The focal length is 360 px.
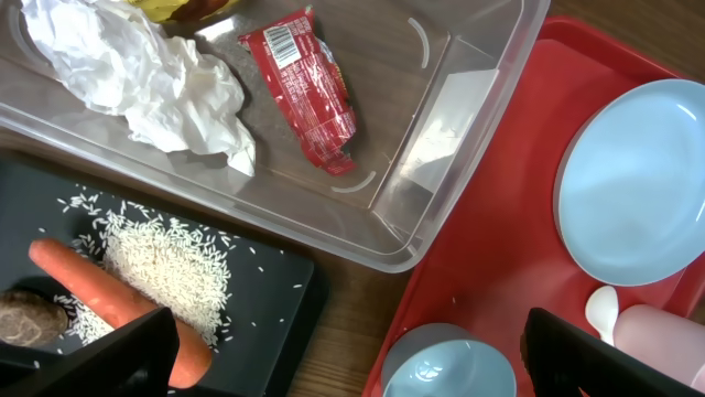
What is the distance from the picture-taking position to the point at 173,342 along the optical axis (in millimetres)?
94

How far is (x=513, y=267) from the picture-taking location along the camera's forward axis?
0.332 metres

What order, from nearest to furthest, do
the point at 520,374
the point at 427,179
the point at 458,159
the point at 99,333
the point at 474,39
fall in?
1. the point at 458,159
2. the point at 427,179
3. the point at 474,39
4. the point at 99,333
5. the point at 520,374

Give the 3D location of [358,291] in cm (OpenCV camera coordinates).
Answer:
(0.5, 8.1, 31.5)

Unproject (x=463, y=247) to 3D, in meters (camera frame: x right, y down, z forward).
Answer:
(0.098, 0.043, 0.319)

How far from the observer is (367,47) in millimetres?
273

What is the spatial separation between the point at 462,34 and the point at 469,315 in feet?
0.804

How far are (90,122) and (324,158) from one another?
0.155 metres

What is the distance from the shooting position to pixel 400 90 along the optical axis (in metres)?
0.284

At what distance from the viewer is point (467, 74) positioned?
0.238 meters

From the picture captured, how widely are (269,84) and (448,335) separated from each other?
0.245 metres

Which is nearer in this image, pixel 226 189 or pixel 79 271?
pixel 226 189

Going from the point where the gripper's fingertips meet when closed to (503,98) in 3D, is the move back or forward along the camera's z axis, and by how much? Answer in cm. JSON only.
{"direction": "forward", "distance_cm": 10.0}

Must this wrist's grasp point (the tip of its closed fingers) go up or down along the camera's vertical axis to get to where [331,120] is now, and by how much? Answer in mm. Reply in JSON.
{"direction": "up", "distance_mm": 86}

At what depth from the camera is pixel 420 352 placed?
287 millimetres

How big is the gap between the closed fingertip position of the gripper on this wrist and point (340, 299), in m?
0.226

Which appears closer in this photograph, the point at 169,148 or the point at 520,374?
the point at 169,148

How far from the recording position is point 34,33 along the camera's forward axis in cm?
19.7

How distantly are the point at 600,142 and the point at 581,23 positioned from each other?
103 mm

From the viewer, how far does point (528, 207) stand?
1.053 ft

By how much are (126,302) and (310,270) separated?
14.0cm

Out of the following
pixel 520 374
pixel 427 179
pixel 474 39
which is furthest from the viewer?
pixel 520 374

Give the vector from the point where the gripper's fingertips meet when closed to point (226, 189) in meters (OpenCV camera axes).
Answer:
(-0.082, -0.041, 0.138)

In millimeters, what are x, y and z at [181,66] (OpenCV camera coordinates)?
(-106, -82, 219)

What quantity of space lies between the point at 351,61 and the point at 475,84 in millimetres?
100

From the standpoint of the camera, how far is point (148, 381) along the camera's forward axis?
3.27 inches

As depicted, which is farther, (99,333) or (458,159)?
(99,333)
